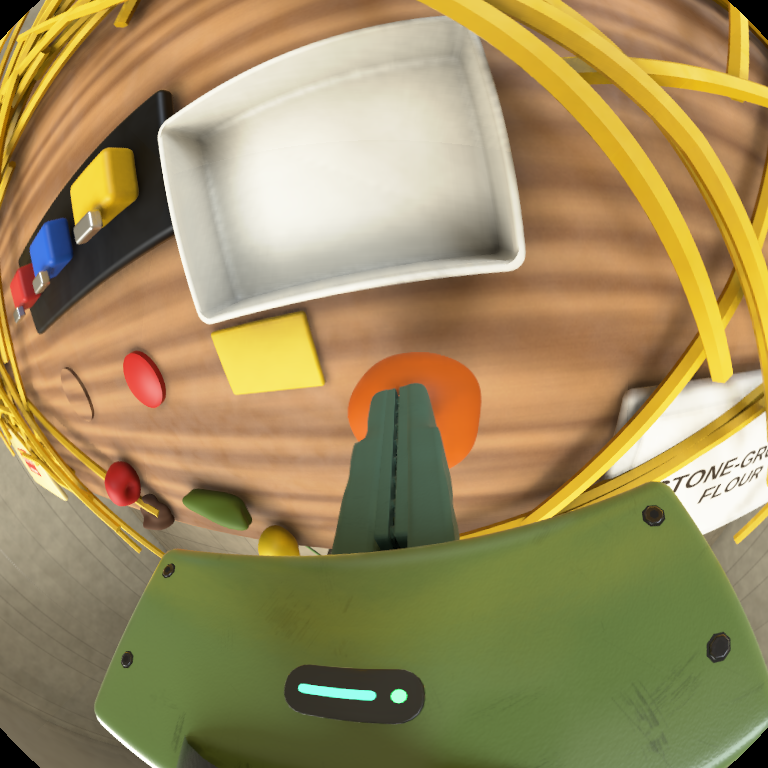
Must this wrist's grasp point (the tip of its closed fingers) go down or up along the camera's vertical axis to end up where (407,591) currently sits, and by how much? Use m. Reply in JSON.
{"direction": "down", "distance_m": 0.028}

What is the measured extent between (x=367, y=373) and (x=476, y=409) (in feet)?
0.185

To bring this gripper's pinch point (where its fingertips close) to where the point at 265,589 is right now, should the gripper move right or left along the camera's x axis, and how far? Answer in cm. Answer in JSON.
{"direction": "left", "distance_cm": 3.0}

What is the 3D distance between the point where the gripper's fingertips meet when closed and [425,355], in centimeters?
1.9

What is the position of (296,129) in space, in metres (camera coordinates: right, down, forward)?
(-0.057, -0.167, 0.150)

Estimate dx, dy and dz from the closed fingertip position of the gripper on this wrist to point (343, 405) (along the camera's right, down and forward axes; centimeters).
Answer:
(-4.3, 1.6, 10.8)

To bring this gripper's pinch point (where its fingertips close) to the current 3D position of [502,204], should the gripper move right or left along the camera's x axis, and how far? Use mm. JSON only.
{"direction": "right", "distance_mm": 54}

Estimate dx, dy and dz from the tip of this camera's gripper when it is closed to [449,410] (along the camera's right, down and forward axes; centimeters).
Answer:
(1.9, 1.0, -1.2)

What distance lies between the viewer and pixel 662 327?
175 millimetres

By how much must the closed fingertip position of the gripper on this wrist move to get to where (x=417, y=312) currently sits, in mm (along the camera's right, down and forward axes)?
(13, -51, 61)

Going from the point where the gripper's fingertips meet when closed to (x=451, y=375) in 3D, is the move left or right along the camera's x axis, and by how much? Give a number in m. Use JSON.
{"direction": "right", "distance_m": 0.021}

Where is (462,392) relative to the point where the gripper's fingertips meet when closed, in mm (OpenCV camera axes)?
(26, 2, -8)

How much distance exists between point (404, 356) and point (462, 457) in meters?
0.060

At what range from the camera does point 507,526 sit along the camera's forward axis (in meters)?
0.264

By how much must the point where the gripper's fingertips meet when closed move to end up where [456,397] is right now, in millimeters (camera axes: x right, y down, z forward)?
(23, 4, -10)

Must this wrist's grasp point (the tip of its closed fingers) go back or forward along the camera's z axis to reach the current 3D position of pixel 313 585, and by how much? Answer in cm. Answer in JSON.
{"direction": "back", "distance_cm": 10.3}

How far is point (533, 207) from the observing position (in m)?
0.160

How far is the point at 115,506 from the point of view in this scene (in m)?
2.441

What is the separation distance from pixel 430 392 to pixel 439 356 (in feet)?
0.090

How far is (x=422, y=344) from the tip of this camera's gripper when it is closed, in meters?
0.080
